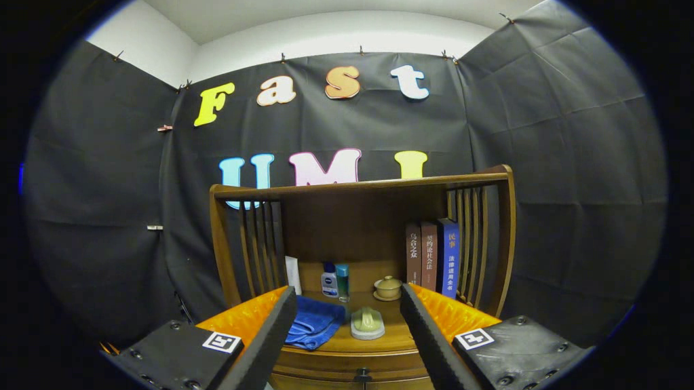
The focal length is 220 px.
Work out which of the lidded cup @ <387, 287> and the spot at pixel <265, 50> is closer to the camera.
Out of the lidded cup @ <387, 287> and the spot at pixel <265, 50>, closest to the camera is the lidded cup @ <387, 287>.
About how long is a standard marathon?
A marathon is about 42.2 kilometres long.
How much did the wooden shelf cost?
The photo can't show what the shelf cost.
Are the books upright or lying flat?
The books are standing upright.
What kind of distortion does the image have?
It has a wide fisheye distortion, with dark rounded edges.
